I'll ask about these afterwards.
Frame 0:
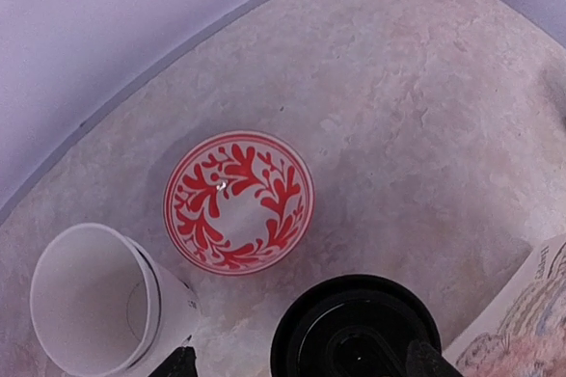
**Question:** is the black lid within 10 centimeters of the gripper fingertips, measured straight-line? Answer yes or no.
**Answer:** Yes

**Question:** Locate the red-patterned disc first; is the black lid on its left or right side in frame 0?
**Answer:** right

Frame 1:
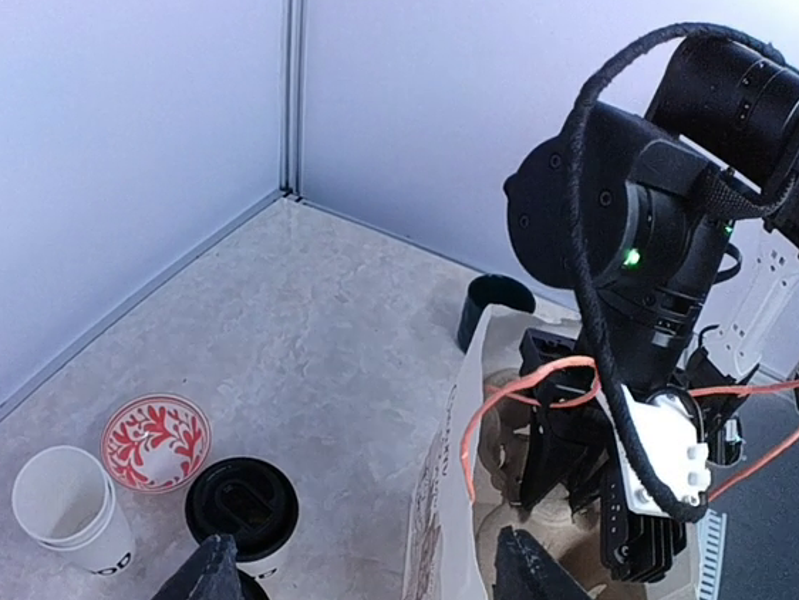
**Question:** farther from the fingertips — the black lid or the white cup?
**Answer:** white cup

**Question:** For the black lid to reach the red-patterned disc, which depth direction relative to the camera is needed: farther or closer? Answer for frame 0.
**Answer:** farther

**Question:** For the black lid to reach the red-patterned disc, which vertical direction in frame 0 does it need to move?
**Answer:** up

